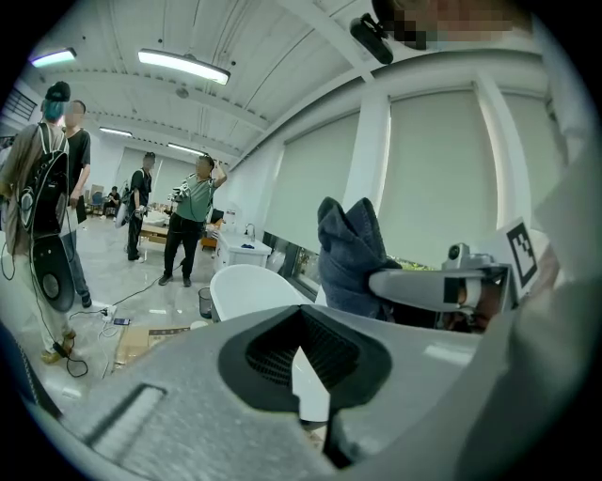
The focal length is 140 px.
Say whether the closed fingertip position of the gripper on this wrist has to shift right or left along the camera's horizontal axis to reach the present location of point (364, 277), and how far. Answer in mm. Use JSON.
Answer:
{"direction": "right", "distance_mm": 49}

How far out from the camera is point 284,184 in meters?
2.052

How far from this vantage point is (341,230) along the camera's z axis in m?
0.124

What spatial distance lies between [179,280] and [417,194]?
2872mm

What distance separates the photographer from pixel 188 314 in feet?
3.989

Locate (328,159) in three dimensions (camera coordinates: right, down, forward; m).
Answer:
(0.319, -0.909, 1.459)

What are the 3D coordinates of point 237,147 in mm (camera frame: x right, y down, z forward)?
(-1744, -2581, 3343)

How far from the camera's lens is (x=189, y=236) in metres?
1.582

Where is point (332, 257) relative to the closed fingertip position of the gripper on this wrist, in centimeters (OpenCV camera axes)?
(2.4, -3.5, 2.7)

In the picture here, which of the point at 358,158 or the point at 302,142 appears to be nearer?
the point at 358,158

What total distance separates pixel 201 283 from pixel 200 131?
3.631 meters

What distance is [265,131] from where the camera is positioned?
221.8 centimetres

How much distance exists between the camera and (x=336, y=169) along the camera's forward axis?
1.355 m

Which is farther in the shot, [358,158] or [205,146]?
[205,146]

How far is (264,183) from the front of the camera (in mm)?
2214

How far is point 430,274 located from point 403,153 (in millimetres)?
1243

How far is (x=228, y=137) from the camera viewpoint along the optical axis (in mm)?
2891

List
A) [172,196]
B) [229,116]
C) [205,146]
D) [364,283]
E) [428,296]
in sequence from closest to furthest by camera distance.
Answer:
[428,296], [364,283], [172,196], [229,116], [205,146]

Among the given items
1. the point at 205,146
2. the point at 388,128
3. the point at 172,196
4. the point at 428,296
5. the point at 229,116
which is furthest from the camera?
the point at 205,146

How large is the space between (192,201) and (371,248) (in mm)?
1989

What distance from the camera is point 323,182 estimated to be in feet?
4.814

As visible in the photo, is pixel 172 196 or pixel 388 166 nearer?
pixel 388 166

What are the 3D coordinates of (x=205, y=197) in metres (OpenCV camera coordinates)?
(-1.217, -0.540, 1.588)

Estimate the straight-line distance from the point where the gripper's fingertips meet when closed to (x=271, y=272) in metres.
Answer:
1.334

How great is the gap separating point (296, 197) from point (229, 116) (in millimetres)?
2338

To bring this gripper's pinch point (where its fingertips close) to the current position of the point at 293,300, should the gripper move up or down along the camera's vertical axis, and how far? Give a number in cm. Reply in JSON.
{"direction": "down", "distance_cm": 47.6}

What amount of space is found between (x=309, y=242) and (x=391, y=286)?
4.513 ft
